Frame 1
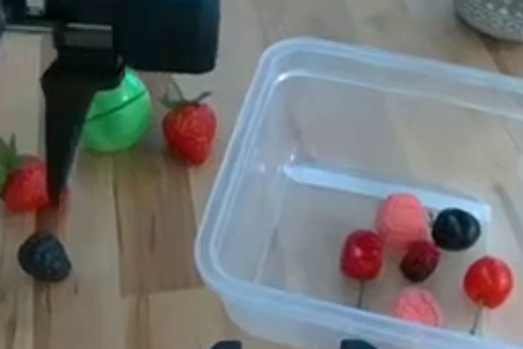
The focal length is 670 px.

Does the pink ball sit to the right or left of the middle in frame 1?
right

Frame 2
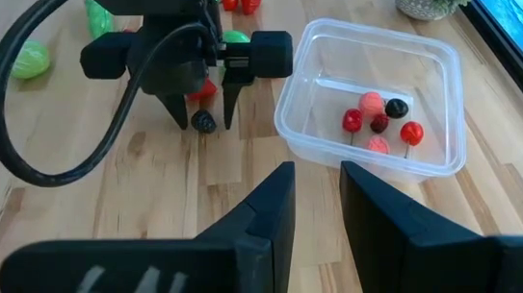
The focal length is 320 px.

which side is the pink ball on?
right

